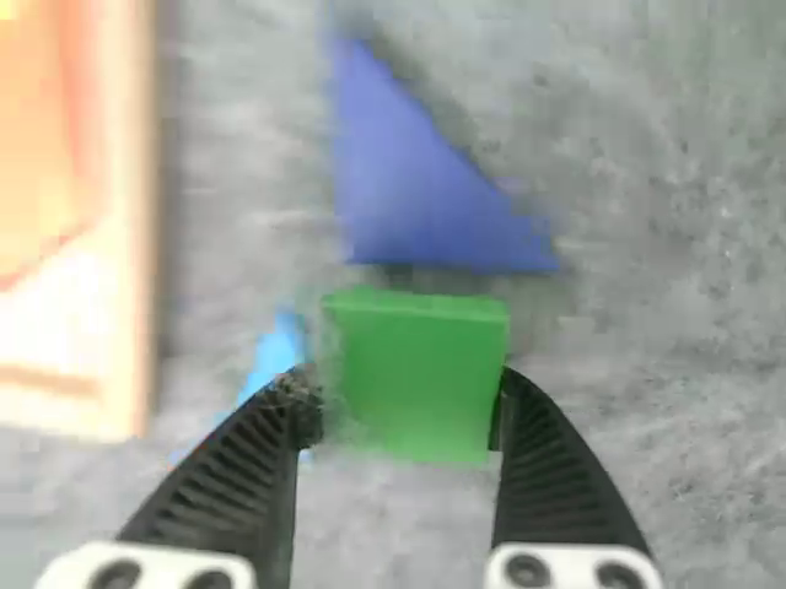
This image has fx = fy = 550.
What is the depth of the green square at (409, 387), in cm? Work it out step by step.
Real span ~ 3.6 cm
Edges: (403, 456), (418, 295)
Span in pixels = sqrt((418 - 403)**2 + (456 - 295)**2) = 162 px
Depth = focal length * real span / span in pixels = 550 * 3.6 / 162 = 12.2 cm
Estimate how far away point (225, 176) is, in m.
0.128
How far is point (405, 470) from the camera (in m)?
0.158
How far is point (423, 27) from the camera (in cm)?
11.4
